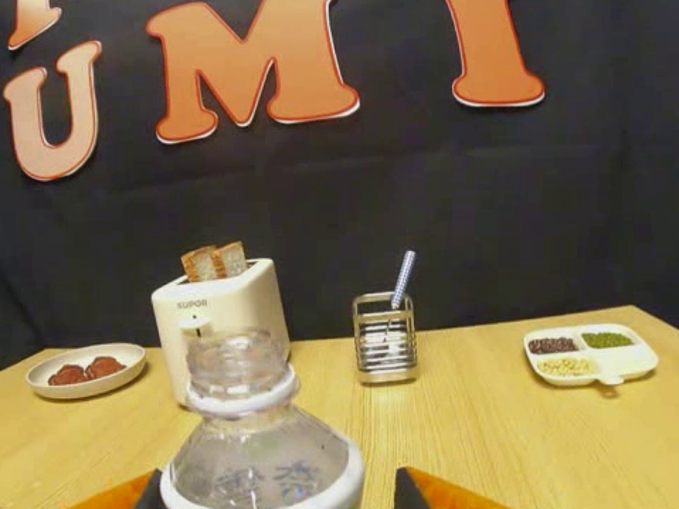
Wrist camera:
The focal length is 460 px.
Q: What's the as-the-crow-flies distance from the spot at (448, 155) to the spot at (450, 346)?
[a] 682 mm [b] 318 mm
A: [b] 318 mm
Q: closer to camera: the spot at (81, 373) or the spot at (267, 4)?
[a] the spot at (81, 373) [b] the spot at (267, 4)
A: [a] the spot at (81, 373)
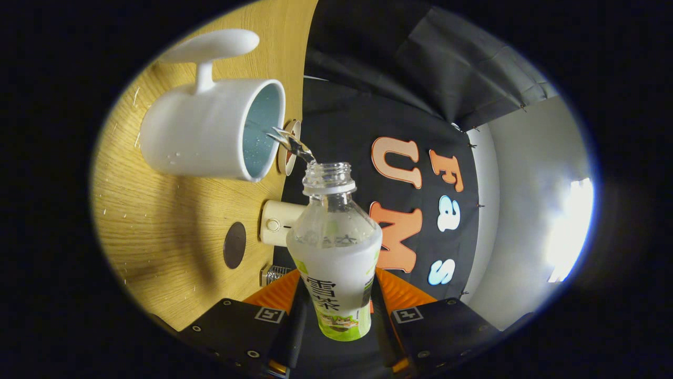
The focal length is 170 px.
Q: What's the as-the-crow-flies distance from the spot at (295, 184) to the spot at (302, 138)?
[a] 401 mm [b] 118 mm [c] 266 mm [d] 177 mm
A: [c] 266 mm
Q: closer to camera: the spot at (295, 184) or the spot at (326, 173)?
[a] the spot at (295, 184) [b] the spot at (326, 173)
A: [b] the spot at (326, 173)
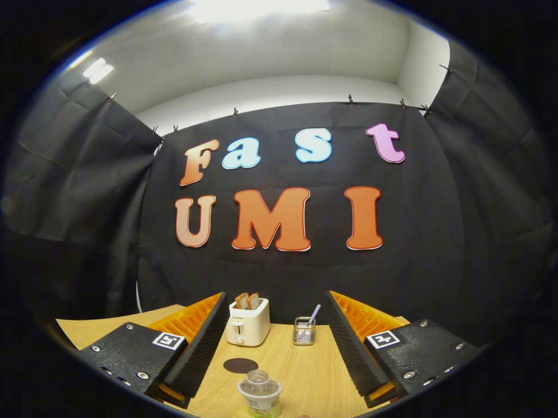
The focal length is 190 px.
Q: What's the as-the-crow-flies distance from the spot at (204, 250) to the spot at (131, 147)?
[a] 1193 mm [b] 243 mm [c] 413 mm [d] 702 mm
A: [a] 1193 mm
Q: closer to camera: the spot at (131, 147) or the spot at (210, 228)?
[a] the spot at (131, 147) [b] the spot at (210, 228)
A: [b] the spot at (210, 228)
